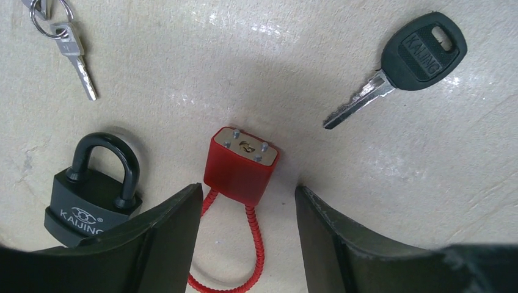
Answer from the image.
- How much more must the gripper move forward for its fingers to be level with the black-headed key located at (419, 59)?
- ~0.6 inches
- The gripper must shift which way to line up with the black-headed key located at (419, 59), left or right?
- Right
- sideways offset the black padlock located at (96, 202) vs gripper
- 3.6 inches left
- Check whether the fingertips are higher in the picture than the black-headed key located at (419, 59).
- No
